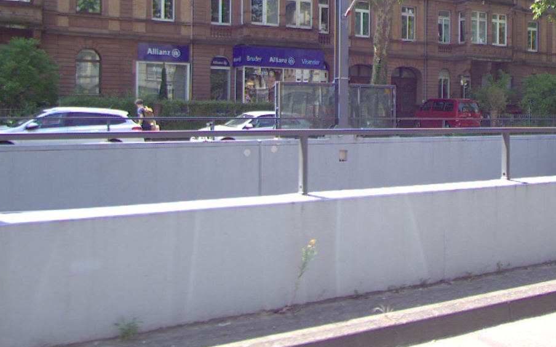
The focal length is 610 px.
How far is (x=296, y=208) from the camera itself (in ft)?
43.2

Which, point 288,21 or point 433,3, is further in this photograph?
point 433,3

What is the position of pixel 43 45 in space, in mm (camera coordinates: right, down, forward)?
(-10838, -5797, 29046)

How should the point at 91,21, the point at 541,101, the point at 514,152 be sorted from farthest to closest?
the point at 541,101
the point at 91,21
the point at 514,152

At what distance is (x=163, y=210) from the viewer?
12.0 meters

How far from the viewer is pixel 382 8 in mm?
21744

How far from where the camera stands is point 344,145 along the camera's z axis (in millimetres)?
13523

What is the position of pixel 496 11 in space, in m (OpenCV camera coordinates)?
(15.14, -10.73, 39.98)

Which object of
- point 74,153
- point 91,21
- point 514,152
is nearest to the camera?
point 74,153

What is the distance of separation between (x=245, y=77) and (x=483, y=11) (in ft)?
54.6

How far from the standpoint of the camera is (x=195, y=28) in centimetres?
3196

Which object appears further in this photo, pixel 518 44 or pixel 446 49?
pixel 518 44

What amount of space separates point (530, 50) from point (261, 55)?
74.6 ft

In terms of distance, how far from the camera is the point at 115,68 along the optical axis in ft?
101

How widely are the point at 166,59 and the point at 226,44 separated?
10.8 feet

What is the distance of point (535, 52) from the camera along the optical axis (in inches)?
1699

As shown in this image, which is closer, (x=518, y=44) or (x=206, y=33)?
(x=206, y=33)

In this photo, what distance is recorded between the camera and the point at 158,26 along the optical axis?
31.3 meters

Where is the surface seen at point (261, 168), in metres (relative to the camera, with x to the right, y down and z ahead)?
(-0.31, -0.12, 12.74)

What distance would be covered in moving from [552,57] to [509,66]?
189 inches

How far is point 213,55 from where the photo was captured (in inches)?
1292

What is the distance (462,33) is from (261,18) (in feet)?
47.5

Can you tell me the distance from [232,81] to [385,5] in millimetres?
13021
